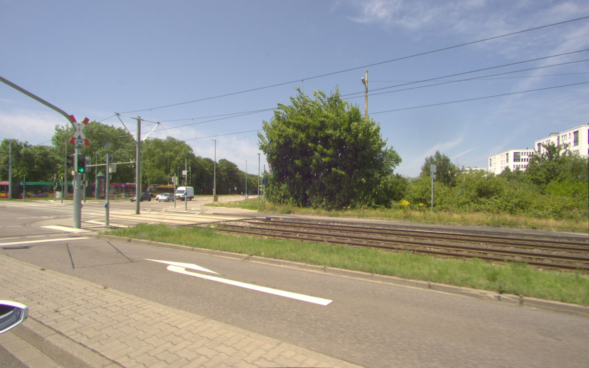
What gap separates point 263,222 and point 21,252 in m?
12.4

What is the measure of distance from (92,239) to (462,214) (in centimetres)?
1973

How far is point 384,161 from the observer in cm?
2426

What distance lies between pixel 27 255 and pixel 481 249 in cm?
1232

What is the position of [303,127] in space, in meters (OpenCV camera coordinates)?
(0.78, -5.08, 25.64)

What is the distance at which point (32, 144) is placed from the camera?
71283 millimetres

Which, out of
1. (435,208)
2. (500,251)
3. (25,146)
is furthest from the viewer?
(25,146)

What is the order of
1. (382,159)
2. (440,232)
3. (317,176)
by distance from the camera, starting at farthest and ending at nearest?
(317,176) → (382,159) → (440,232)

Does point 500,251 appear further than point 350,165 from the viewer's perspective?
No

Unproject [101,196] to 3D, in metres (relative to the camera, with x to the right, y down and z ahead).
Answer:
(-37.64, 1.28, 58.66)

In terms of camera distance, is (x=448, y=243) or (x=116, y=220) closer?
(x=448, y=243)

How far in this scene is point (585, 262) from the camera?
8.07m

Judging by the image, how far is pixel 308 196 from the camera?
28.9m

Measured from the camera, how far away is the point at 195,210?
2748cm

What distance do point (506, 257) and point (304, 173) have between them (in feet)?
64.1

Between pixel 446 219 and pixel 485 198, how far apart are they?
301cm

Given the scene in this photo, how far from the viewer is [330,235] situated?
492 inches

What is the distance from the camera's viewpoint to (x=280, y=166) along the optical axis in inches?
1127

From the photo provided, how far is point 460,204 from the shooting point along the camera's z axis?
1998 cm

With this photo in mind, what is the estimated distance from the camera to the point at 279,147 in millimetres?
25639

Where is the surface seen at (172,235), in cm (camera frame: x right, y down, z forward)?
(-423, 150, 1039)

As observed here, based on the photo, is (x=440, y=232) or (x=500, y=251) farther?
(x=440, y=232)

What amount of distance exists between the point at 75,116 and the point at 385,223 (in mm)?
16542
